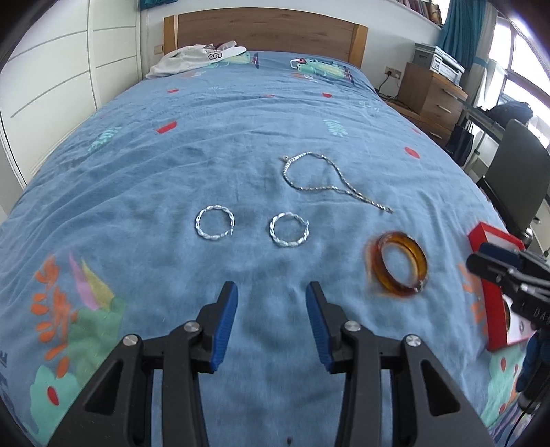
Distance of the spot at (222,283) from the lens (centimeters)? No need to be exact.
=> 18cm.
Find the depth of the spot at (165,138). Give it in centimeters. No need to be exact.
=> 30cm.
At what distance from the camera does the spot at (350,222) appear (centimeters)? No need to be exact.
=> 22cm.
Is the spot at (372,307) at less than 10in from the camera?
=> Yes.
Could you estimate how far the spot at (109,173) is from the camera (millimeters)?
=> 242mm.
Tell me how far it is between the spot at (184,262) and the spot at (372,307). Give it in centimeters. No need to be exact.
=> 18cm.
